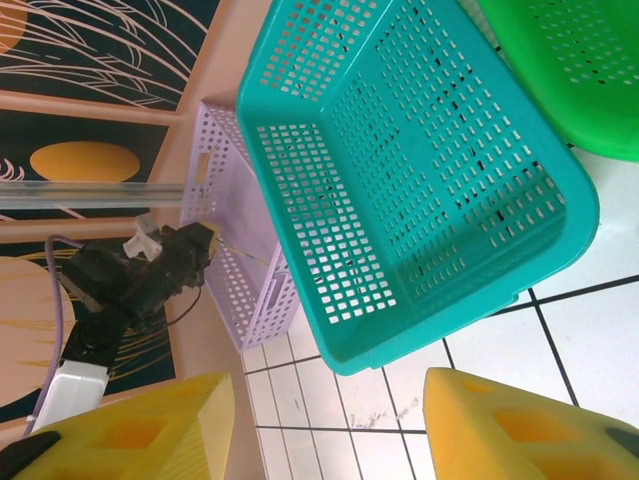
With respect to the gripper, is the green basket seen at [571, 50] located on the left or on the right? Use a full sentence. In this image, the green basket seen at [571, 50] sits on the gripper's right.
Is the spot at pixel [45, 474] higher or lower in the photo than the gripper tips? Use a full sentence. The spot at pixel [45, 474] is lower in the photo.
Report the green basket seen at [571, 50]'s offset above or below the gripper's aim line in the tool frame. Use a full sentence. The up/down move of the end effector in its own frame that lines it up with the green basket seen at [571, 50] is 0.072 meters up.
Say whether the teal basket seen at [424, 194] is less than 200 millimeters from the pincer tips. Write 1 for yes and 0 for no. 0
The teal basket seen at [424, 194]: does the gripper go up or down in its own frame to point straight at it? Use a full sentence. In gripper coordinates, pointing straight at the teal basket seen at [424, 194] requires the gripper to move down.
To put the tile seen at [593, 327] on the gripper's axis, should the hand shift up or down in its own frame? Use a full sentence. In the gripper's frame, the vertical direction toward the tile seen at [593, 327] is down.
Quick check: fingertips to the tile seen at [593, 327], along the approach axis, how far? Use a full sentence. The approach depth from the fingertips to the tile seen at [593, 327] is about 0.154 meters.
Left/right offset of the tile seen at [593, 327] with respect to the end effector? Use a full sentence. For the fingers to line up with the tile seen at [593, 327], the hand should shift 0.191 meters to the right.
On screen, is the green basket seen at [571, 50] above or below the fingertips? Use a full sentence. In the shot, the green basket seen at [571, 50] is above the fingertips.
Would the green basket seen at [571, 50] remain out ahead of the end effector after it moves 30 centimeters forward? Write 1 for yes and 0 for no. 0
